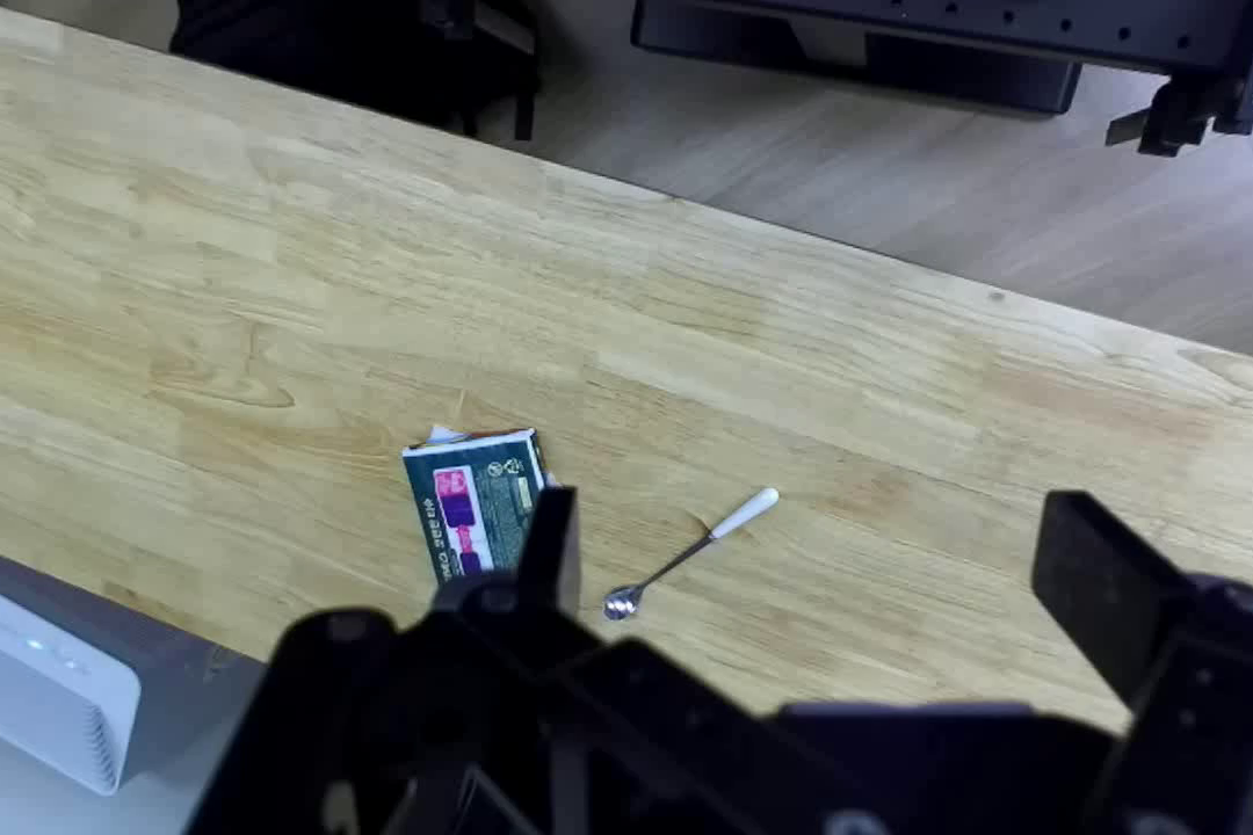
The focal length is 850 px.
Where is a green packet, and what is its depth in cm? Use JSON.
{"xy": [479, 505], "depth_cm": 67.2}
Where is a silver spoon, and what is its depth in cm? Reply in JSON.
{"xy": [692, 552], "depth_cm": 66.9}
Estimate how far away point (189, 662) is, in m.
1.201
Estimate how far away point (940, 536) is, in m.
0.619
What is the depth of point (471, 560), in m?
0.685
